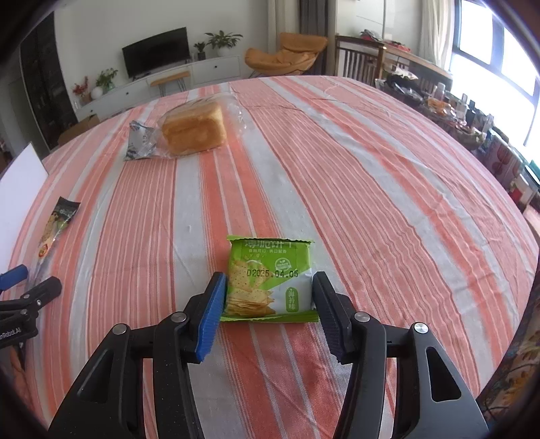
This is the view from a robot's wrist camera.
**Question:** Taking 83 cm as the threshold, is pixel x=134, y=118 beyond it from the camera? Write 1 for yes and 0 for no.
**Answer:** 0

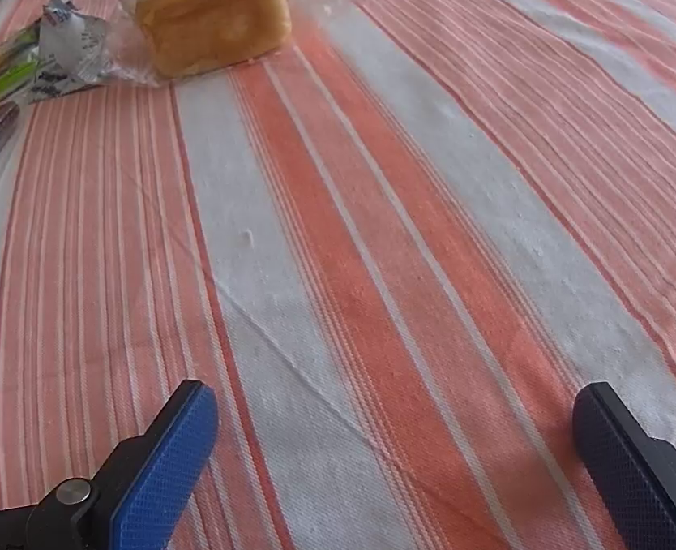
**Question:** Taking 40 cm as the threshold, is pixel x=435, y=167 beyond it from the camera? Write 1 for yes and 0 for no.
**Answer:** 0

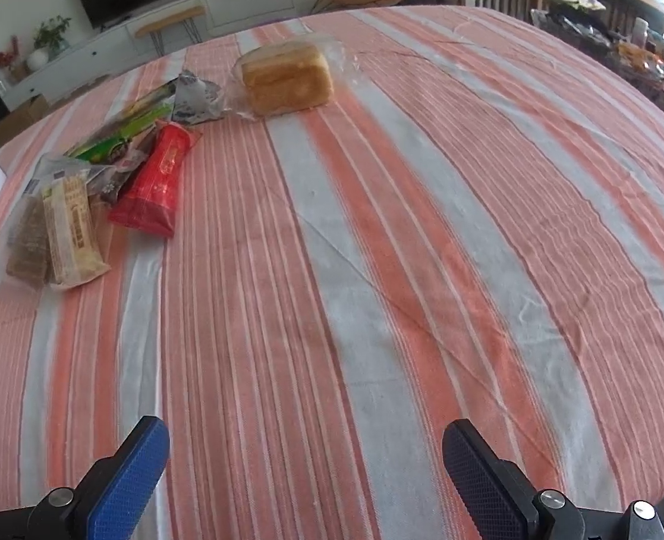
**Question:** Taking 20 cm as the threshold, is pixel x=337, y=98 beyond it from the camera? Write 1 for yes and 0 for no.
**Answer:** 1

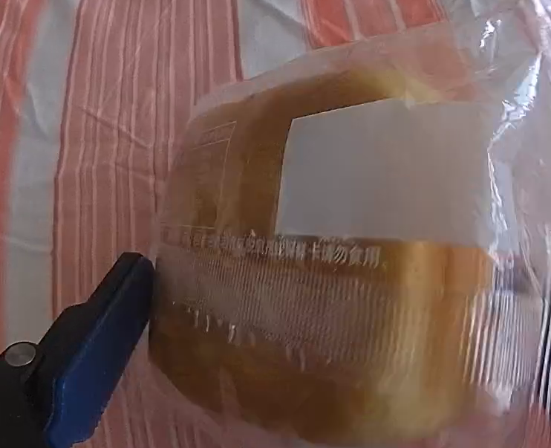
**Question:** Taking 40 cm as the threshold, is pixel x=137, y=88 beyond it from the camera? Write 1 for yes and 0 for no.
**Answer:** 0

